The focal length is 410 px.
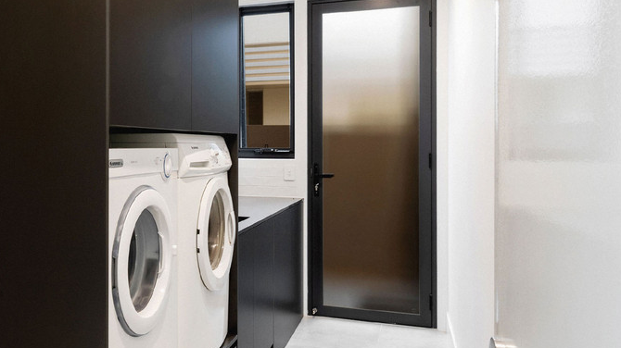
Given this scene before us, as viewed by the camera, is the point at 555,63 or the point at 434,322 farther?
the point at 434,322

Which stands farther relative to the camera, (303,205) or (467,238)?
(303,205)

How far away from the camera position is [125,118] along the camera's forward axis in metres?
1.14

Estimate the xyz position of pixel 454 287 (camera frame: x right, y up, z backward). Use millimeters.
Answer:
(905, -710, -2442)

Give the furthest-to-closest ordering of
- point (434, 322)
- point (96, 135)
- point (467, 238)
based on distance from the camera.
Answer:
point (434, 322) > point (467, 238) > point (96, 135)

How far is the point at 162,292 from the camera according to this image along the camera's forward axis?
4.25ft

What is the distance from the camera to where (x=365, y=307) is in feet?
10.1

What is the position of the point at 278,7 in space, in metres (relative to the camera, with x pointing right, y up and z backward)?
(-0.23, 1.31, -3.44)

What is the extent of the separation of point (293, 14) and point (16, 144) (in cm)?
282

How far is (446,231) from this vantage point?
2878mm

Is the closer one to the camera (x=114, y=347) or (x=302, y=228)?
(x=114, y=347)

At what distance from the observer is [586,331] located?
0.94 feet

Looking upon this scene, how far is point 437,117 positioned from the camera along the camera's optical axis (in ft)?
9.63

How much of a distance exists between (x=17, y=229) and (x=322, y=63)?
8.70 feet

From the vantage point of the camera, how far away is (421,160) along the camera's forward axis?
2.98 m

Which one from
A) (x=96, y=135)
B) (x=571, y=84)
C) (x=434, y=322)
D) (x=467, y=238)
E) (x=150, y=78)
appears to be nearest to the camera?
(x=571, y=84)

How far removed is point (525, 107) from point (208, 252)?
128cm

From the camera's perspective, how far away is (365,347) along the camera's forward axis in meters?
2.61

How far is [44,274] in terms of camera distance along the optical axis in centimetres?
90

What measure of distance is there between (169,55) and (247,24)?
7.79 feet

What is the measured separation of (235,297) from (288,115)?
6.22 feet

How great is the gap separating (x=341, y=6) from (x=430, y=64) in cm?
82

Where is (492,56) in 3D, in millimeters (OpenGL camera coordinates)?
(565, 361, -1239)
